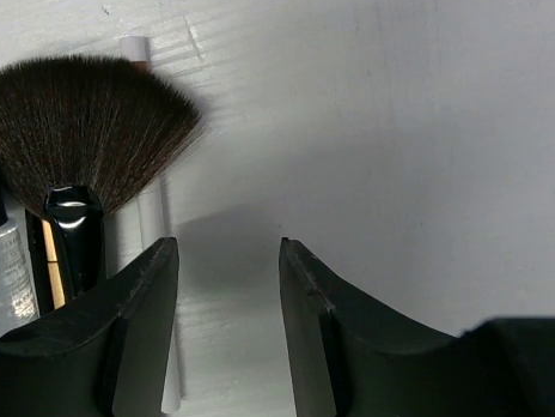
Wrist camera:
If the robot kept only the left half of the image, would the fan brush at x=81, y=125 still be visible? Yes
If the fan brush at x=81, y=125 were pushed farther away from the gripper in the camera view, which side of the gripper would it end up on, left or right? Left
